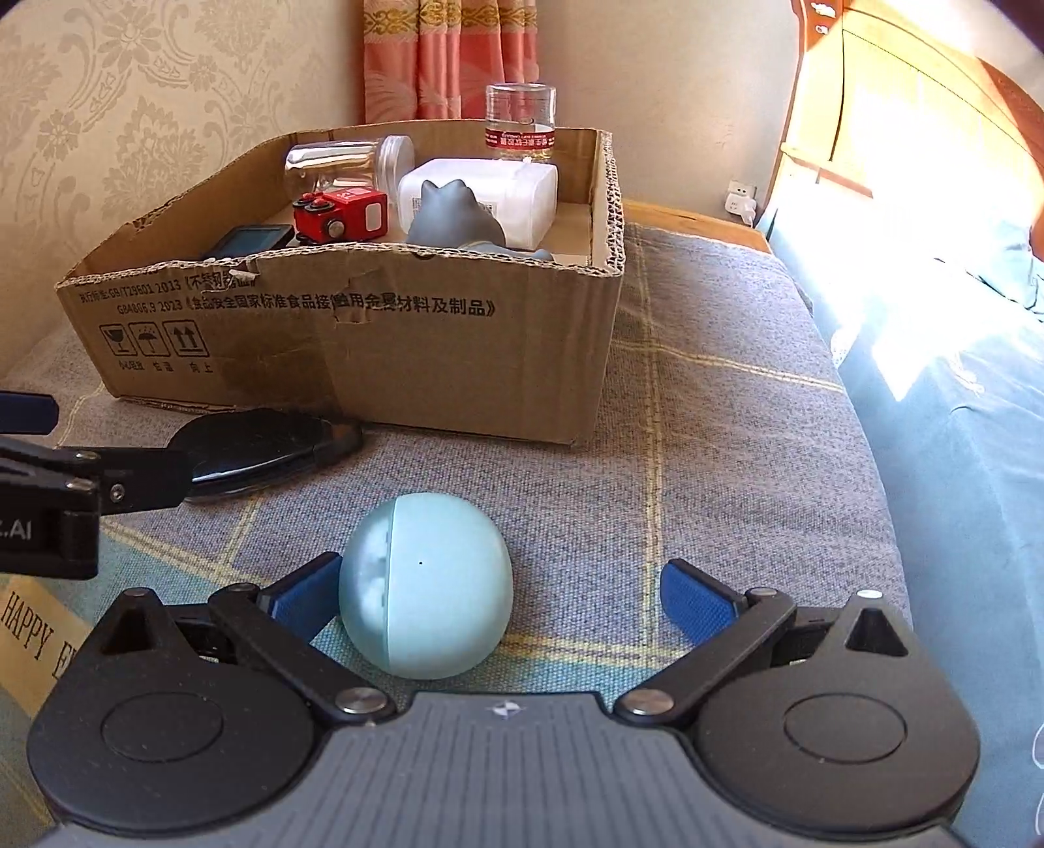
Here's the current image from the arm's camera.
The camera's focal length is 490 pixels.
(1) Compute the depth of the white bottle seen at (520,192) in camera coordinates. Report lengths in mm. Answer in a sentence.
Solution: The distance between the lens and the white bottle seen at (520,192) is 234 millimetres.
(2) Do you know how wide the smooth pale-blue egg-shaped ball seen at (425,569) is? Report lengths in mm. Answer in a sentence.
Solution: The breadth of the smooth pale-blue egg-shaped ball seen at (425,569) is about 46 millimetres.
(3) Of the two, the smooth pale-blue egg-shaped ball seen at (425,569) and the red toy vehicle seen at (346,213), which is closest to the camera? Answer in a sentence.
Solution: Between the smooth pale-blue egg-shaped ball seen at (425,569) and the red toy vehicle seen at (346,213), the one that comes first in depth is the smooth pale-blue egg-shaped ball.
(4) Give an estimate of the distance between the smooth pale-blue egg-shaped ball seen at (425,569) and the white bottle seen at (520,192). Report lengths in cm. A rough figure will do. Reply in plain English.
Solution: Straight-line distance, the smooth pale-blue egg-shaped ball seen at (425,569) to the white bottle seen at (520,192): 20 centimetres.
